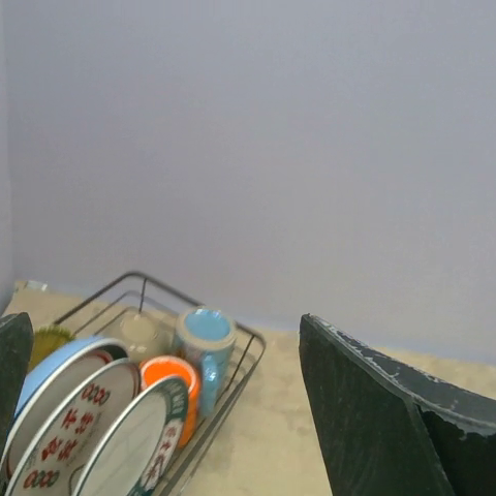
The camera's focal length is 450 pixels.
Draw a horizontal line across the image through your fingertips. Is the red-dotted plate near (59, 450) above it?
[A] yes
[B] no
[B]
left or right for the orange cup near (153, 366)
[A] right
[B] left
[B]
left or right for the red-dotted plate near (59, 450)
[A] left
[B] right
[A]
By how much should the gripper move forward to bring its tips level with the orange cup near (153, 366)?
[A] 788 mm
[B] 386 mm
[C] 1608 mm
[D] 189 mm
[D]
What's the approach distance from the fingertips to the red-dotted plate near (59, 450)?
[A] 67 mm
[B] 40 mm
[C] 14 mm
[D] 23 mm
[A]
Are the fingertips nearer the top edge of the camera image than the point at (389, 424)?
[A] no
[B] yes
[B]
